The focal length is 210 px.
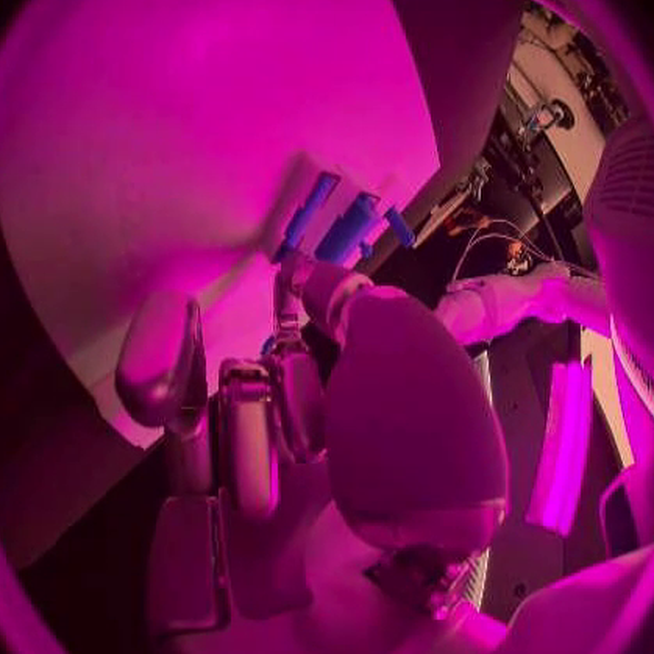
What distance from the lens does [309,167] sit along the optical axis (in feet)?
0.298

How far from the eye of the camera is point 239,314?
0.176 m

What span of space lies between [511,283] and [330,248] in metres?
0.495

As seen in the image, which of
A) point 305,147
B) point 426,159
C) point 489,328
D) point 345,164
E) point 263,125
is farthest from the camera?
point 489,328

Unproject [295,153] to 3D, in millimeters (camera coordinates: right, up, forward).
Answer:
(-14, 65, 86)

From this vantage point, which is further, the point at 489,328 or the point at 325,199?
the point at 489,328

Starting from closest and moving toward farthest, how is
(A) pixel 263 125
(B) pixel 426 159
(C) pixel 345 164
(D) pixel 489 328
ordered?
(A) pixel 263 125
(C) pixel 345 164
(B) pixel 426 159
(D) pixel 489 328

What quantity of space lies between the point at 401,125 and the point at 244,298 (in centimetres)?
15.9

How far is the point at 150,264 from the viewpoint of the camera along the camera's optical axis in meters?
0.068

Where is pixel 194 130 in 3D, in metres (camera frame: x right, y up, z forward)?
(-0.040, 0.048, 0.046)

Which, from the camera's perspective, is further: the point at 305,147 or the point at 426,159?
the point at 426,159

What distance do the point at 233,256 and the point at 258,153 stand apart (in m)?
0.053

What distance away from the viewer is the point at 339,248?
142 millimetres

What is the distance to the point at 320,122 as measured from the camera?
0.079 meters

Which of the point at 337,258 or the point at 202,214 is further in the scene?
the point at 337,258

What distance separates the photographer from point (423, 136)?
15.3 centimetres

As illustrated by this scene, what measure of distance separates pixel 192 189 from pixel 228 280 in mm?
67

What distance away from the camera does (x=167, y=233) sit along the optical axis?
66mm

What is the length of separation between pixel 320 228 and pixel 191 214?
3.19 inches

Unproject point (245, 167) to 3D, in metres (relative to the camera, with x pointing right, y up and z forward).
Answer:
(-0.033, 0.052, 0.073)

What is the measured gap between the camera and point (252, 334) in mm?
247

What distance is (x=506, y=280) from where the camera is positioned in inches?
15.21

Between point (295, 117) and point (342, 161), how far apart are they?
52mm
